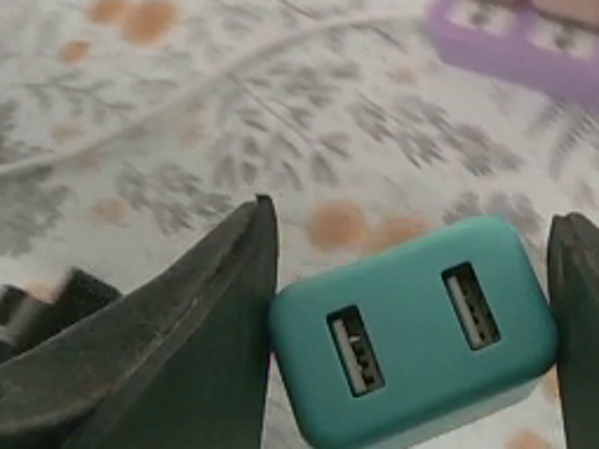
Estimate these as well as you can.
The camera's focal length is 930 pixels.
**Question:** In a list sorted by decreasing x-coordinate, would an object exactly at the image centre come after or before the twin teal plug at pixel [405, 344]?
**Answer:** After

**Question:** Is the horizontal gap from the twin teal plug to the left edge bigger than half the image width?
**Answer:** Yes

